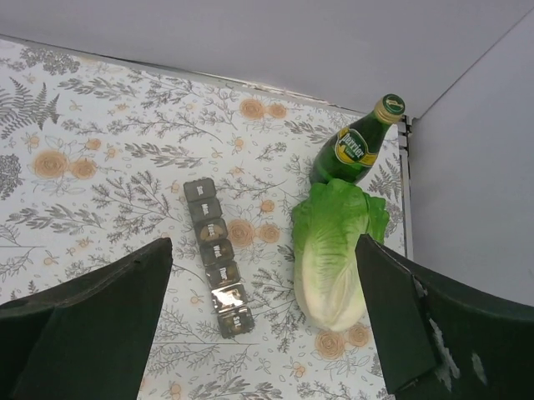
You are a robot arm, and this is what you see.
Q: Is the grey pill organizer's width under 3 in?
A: Yes
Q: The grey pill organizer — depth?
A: 15 in
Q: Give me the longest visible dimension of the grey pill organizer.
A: 8 in
